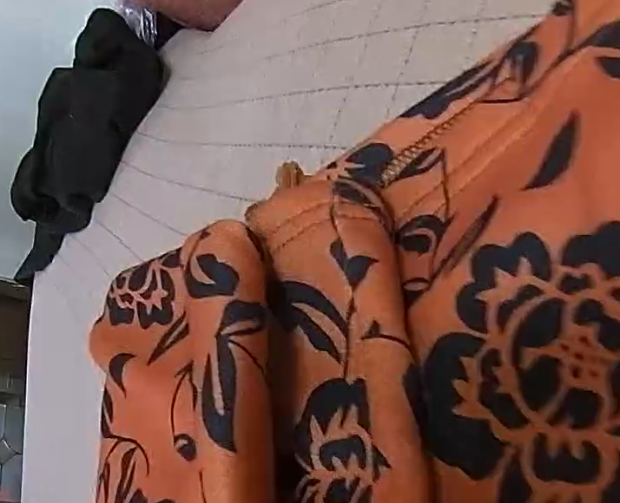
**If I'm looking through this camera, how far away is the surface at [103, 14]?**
56.3 centimetres

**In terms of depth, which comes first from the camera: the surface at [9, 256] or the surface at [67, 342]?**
the surface at [67, 342]

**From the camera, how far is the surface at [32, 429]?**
62.7 centimetres

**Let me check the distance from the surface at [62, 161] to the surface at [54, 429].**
31.3 centimetres

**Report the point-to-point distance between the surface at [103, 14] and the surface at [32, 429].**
55.5 centimetres

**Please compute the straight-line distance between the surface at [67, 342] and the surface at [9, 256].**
79.2 centimetres

